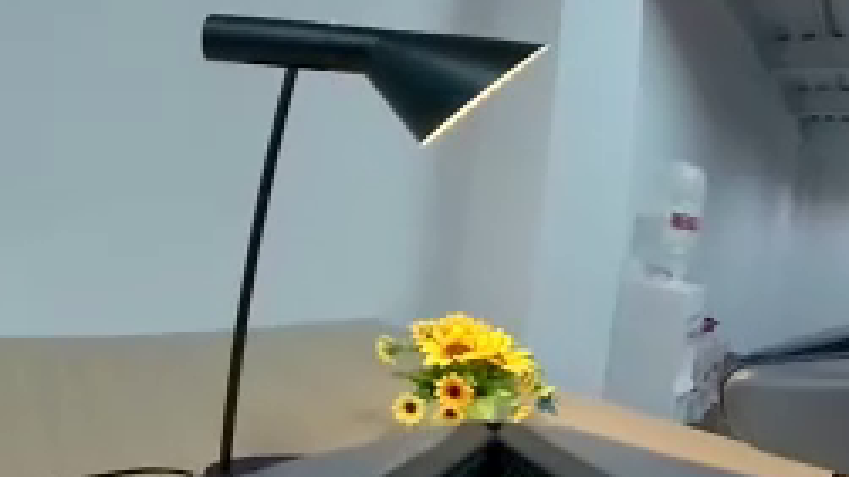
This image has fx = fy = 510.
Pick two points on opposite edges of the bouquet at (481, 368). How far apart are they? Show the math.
True span ≈ 15.9 cm
Edges: (398, 372), (536, 366)
Apparent span = √((536 − 398)² + (372 − 366)²) = 138 px
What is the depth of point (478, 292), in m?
1.37
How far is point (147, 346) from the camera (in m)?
0.72
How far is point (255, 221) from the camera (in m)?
0.43
